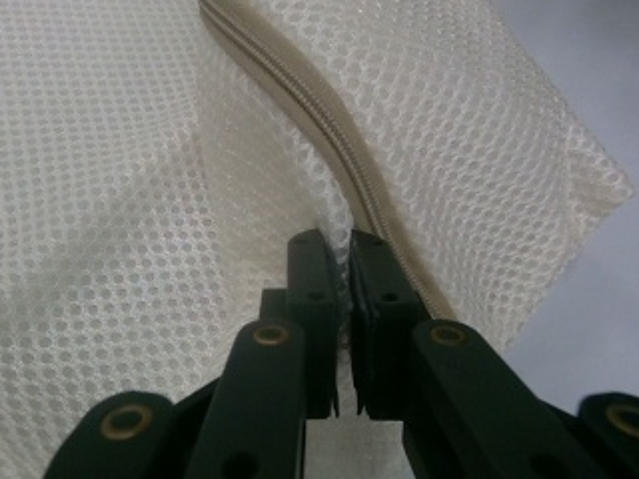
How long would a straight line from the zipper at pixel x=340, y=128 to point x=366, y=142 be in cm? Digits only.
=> 0.8
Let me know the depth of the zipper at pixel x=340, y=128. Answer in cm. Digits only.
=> 10.1
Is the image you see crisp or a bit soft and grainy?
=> A bit soft and grainy
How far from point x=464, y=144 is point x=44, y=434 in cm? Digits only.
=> 13.0
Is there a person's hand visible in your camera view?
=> No, there is no hand in view.
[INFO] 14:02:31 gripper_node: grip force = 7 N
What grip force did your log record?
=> 7 N
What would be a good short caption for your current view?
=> Black gripper at a zippered mesh bag
